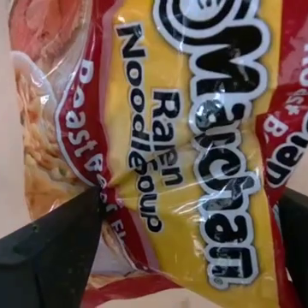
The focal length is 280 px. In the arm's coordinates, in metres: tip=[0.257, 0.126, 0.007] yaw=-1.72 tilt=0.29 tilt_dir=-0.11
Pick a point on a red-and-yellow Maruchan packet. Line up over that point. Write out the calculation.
Red-and-yellow Maruchan packet: at (184, 128)
Going straight down, the gripper lands at: (184, 200)
Error right in the picture ≈ -0.003 m
Error up in the picture ≈ 0.027 m
Picture right, in the arm's axes = (cos(yaw), sin(yaw)) = (cos(-1.72), sin(-1.72)) = (-0.149, -0.989)
Picture up, in the arm's axes = (-sin(yaw), cos(yaw)) = (0.989, -0.149)
Move = error right * picture right + error up * picture up = -0.003 * (-0.149, -0.989) + 0.027 * (0.989, -0.149) = (0.027, -0.001) m
Goal = tip + move = (0.257, 0.126) + (0.027, -0.001) = (0.284, 0.125) m
Length of the move = sqrt(0.027^2 + (-0.001)^2) = 0.027 m
Lined up to begin with (within 0.02 m)? 0.027 >= 0.02, so no
